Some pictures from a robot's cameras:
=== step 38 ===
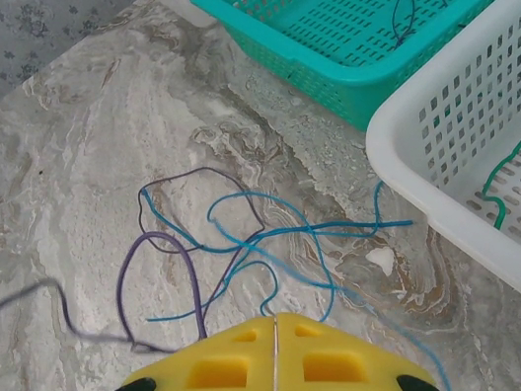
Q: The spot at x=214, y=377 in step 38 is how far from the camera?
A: The spot at x=214, y=377 in step 38 appears at a camera distance of 2.9 inches.
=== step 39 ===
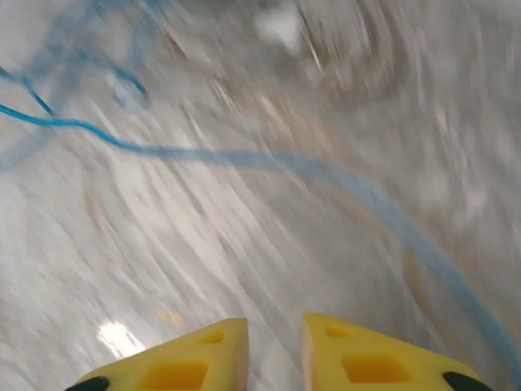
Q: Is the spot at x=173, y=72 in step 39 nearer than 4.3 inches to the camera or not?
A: nope
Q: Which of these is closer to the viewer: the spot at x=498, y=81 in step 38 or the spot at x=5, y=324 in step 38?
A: From the camera's viewpoint, the closer of the spot at x=498, y=81 in step 38 and the spot at x=5, y=324 in step 38 is the spot at x=498, y=81 in step 38.
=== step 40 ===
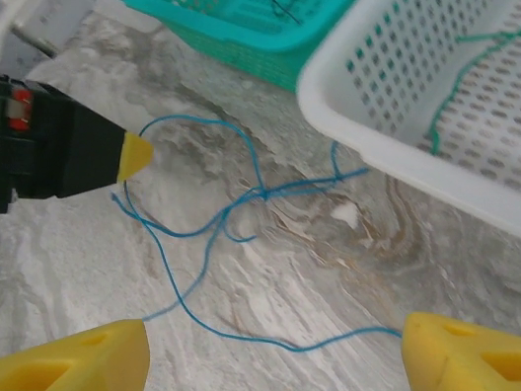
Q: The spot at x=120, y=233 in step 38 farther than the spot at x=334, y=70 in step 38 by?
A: From the viewpoint, the spot at x=120, y=233 in step 38 is farther than the spot at x=334, y=70 in step 38 by approximately 4.6 inches.
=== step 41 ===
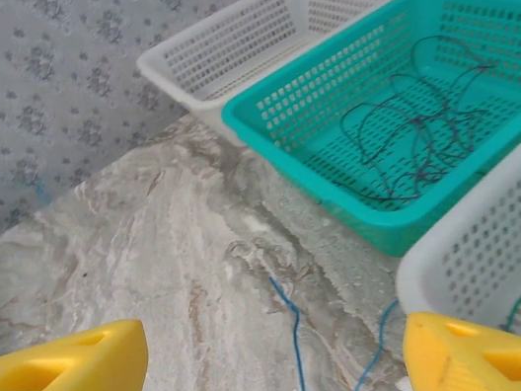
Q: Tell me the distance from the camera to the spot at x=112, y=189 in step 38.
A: The z-distance from the camera to the spot at x=112, y=189 in step 38 is 15.2 inches.
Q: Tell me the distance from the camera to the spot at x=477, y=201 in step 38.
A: Measured from the camera, the spot at x=477, y=201 in step 38 is 10.6 inches away.
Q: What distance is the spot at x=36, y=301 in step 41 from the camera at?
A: The spot at x=36, y=301 in step 41 is at a depth of 17.9 inches.
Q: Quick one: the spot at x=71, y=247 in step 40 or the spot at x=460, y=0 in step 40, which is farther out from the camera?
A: Of the spot at x=460, y=0 in step 40 and the spot at x=71, y=247 in step 40, the camera is farther from the spot at x=71, y=247 in step 40.
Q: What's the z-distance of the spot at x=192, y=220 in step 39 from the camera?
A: The camera's distance to the spot at x=192, y=220 in step 39 comes out to 6.0 inches.
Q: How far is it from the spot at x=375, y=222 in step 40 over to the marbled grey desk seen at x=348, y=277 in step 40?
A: From the spot at x=375, y=222 in step 40 to the marbled grey desk seen at x=348, y=277 in step 40 it is 1.7 inches.
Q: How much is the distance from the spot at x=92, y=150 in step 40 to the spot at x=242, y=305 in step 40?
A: The segment joining the spot at x=92, y=150 in step 40 and the spot at x=242, y=305 in step 40 has a length of 5.8 inches.
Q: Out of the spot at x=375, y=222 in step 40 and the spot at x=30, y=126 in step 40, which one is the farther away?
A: Ranking the spot at x=375, y=222 in step 40 and the spot at x=30, y=126 in step 40 by depth, the farther comes out as the spot at x=375, y=222 in step 40.
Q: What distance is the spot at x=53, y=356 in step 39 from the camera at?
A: Looking through the camera, the spot at x=53, y=356 in step 39 is about 6.0 inches away.
